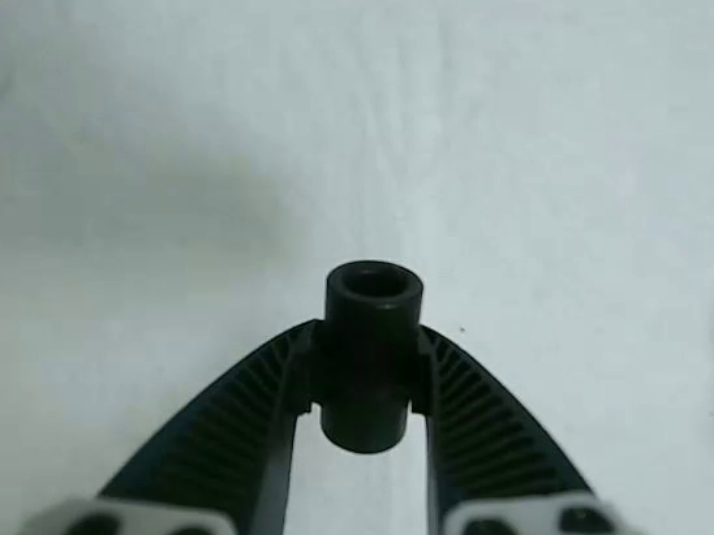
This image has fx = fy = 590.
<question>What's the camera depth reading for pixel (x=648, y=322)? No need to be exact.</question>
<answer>about 18 cm</answer>
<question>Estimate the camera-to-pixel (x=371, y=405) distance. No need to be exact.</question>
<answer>about 13 cm</answer>
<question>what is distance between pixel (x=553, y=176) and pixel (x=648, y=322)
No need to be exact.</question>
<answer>about 6 cm</answer>
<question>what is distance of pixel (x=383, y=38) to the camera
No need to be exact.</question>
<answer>about 16 cm</answer>
